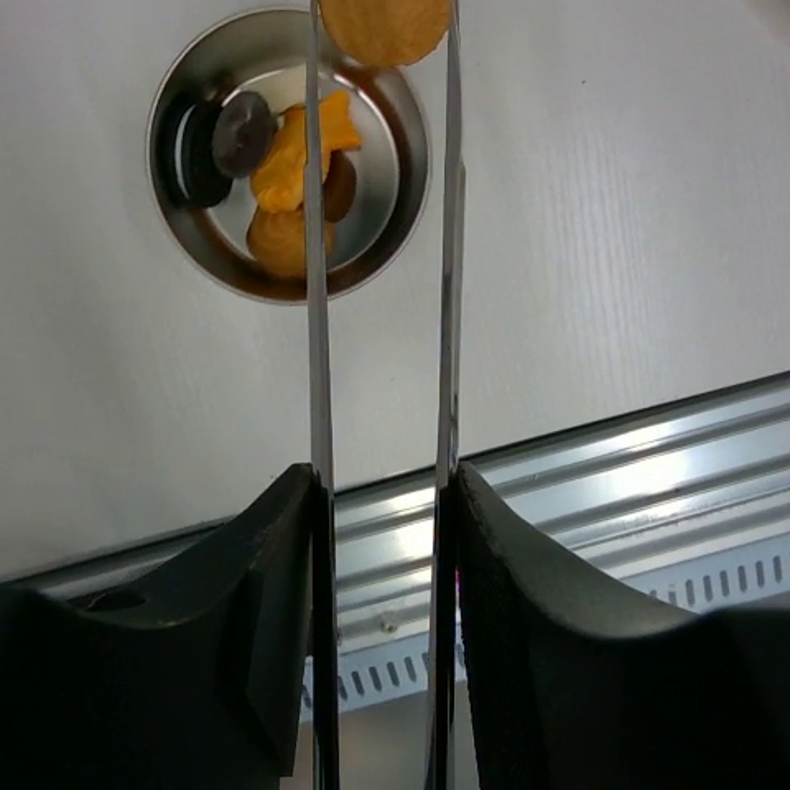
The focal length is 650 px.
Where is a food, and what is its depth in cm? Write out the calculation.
Pixel: (385, 33)
Endpoints: (329, 33), (443, 33)
Apparent size = 443 - 329 = 114 px
Real size ≈ 3.4 cm
Distance from the camera = focal length * real size / apparent size = 650 * 3.4 / 114 = 19.4 cm
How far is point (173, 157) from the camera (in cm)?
26.9
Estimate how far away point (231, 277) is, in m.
0.289
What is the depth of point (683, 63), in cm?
31.5
